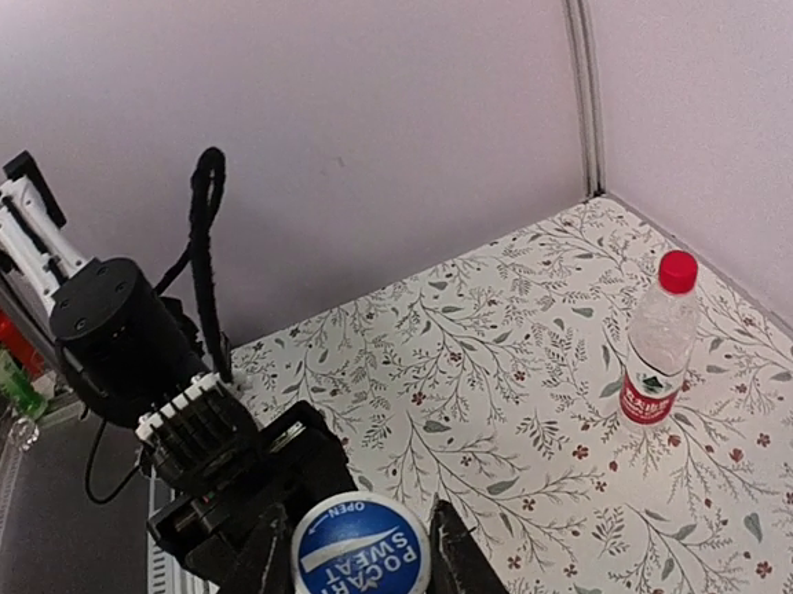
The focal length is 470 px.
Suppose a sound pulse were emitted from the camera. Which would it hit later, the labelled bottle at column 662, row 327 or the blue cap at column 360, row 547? the labelled bottle
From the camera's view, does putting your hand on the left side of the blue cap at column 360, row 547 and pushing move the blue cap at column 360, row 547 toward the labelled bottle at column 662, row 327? yes
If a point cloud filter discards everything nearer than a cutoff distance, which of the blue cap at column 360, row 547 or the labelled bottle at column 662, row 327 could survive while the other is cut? the labelled bottle
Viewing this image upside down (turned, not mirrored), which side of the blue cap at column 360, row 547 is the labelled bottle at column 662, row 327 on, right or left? left
